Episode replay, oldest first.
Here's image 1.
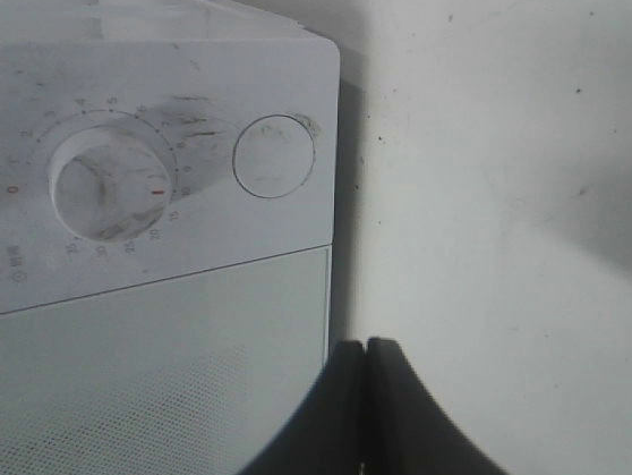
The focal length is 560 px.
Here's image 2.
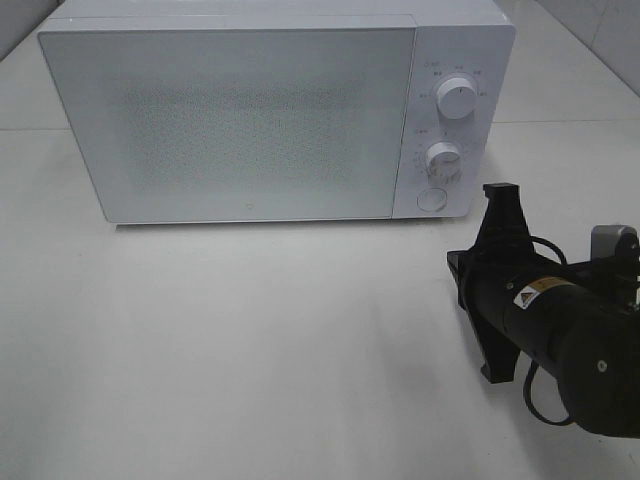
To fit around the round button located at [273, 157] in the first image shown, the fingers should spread 3.5cm.
